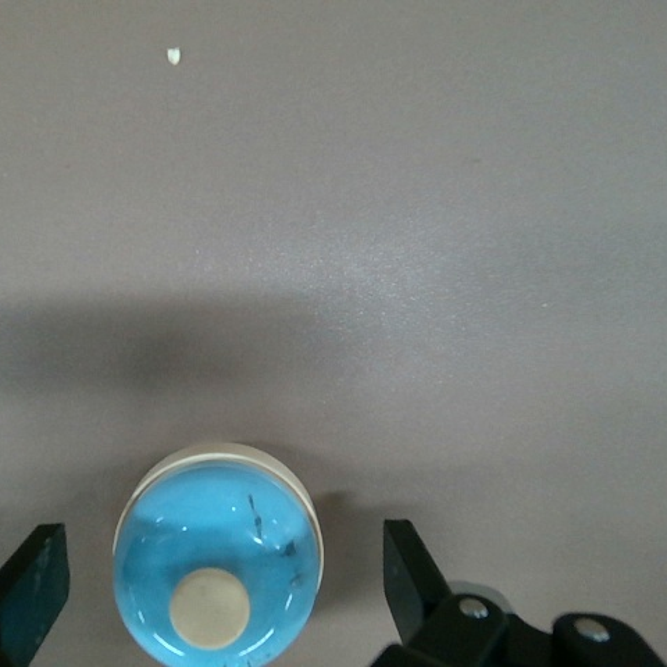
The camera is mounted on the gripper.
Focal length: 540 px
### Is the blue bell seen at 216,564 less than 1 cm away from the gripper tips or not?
No.

